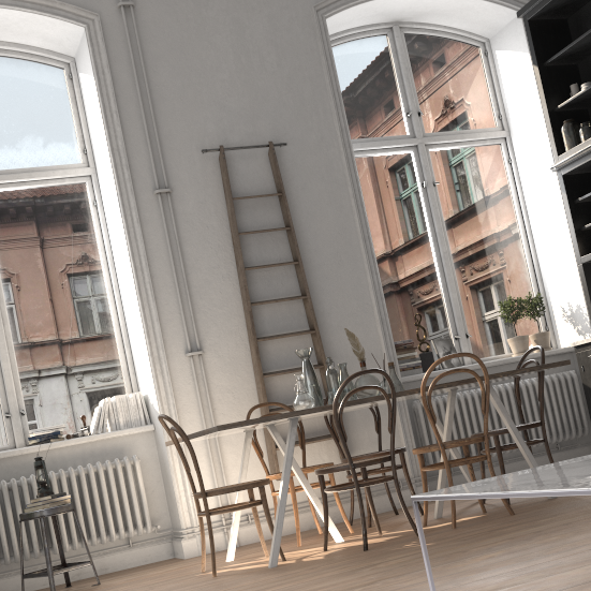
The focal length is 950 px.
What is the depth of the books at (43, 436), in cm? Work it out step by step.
Edge pixels: (28, 440), (62, 434)
Actual span ~ 23.7 cm
Span in the image = sqrt((62 - 28)**2 + (440 - 434)**2) = 35 px
Depth = focal length * actual span / span in the image = 950 * 23.7 / 35 = 643.3 cm
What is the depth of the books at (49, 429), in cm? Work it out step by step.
Edge pixels: (28, 432), (64, 427)
Actual span ~ 24.9 cm
Span in the image = sqrt((64 - 28)**2 + (432 - 427)**2) = 36 px
Depth = focal length * actual span / span in the image = 950 * 24.9 / 36 = 657.1 cm
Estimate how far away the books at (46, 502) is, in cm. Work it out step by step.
Edge pixels: (26, 506), (71, 498)
Actual span ~ 28.5 cm
Span in the image = sqrt((71 - 26)**2 + (506 - 498)**2) = 46 px
Depth = focal length * actual span / span in the image = 950 * 28.5 / 46 = 588.6 cm
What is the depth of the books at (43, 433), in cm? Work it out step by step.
Edge pixels: (29, 436), (61, 432)
Actual span ~ 22.3 cm
Span in the image = sqrt((61 - 29)**2 + (436 - 432)**2) = 32 px
Depth = focal length * actual span / span in the image = 950 * 22.3 / 32 = 662.0 cm
